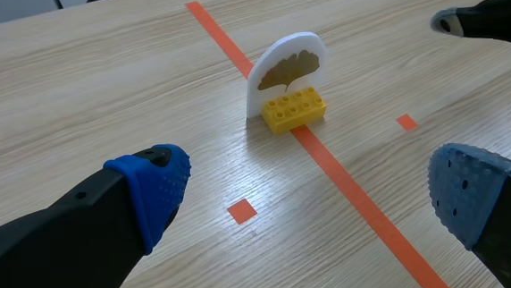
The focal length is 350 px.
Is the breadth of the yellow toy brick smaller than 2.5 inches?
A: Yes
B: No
A

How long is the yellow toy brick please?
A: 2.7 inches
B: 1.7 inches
A

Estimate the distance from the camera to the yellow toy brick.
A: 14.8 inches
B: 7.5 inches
A

